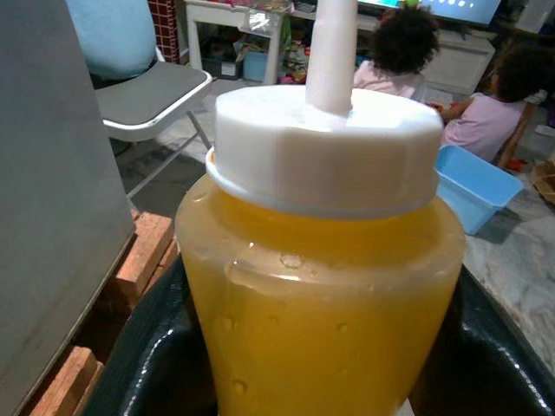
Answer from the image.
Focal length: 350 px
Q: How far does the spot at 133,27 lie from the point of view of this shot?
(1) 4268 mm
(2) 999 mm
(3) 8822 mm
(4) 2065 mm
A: 2
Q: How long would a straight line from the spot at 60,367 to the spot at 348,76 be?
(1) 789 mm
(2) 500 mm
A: 1
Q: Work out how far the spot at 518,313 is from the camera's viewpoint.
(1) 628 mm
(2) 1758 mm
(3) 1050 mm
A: 3
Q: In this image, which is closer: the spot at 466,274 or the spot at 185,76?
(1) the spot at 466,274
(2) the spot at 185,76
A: 1
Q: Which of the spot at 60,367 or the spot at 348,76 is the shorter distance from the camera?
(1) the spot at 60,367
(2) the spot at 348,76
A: 2
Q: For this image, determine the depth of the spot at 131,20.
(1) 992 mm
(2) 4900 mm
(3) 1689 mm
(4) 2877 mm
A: 1
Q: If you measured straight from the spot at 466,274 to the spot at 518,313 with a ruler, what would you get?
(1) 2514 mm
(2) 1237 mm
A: 2
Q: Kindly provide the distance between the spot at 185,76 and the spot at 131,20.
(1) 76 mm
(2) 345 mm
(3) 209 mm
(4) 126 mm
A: 3
